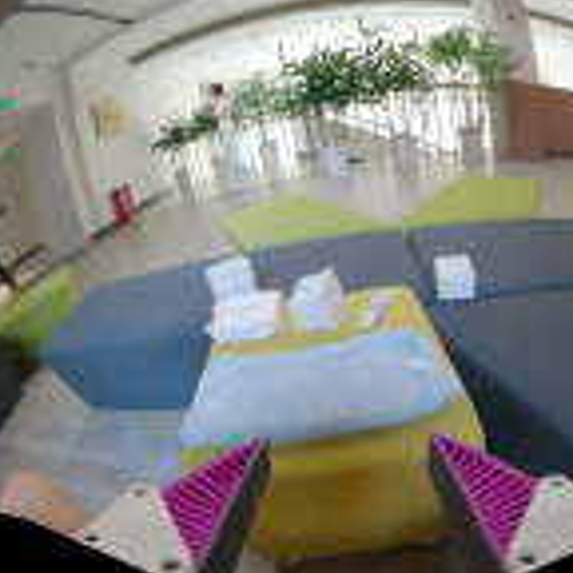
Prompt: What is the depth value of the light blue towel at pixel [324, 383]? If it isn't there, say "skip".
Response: 0.48 m.

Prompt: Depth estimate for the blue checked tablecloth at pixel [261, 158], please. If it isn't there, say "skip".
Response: skip

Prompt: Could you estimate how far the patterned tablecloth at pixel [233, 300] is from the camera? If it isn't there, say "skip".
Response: skip

